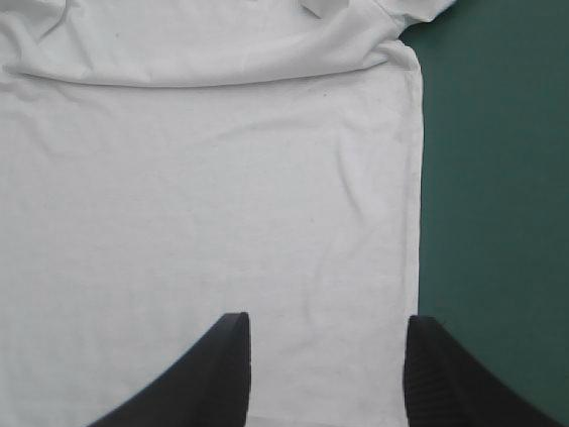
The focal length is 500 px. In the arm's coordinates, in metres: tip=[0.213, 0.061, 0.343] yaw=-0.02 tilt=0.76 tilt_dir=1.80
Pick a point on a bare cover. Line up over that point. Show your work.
Bare cover: at (535, 202)
Where the gripper would land: (399, 392)
Offset right in the image ≈ 0.109 m
Offset up in the image ≈ 0.140 m
Image right, in the arm's axes = (cos(yaw), sin(yaw)) = (cos(-0.02), sin(-0.02)) = (1.000, -0.020)
Image up, in the arm's axes = (-sin(yaw), cos(yaw)) = (0.020, 1.000)
Move = offset right · image right + offset up · image up = 0.109 · (1.000, -0.020) + 0.140 · (0.020, 1.000) = (0.112, 0.138) m
New position = tip + move = (0.213, 0.061) + (0.112, 0.138) = (0.325, 0.199) m
Length of the move = √(0.112² + 0.138²) = 0.178 m
Lined up already (within 0.02 m)? 0.178 ≥ 0.02, so no
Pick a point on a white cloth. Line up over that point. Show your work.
White cloth: at (203, 202)
Where the gripper would land: (399, 392)
Offset right in the image ≈ -0.167 m
Offset up in the image ≈ 0.157 m
Image right, in the arm's axes = (cos(yaw), sin(yaw)) = (cos(-0.02), sin(-0.02)) = (1.000, -0.020)
Image up, in the arm's axes = (-sin(yaw), cos(yaw)) = (0.020, 1.000)
Move = offset right · image right + offset up · image up = -0.167 · (1.000, -0.020) + 0.157 · (0.020, 1.000) = (-0.164, 0.160) m
New position = tip + move = (0.213, 0.061) + (-0.164, 0.160) = (0.049, 0.221) m
Length of the move = √((-0.164)² + 0.160²) = 0.229 m
Lined up already (within 0.02 m)? 0.229 ≥ 0.02, so no
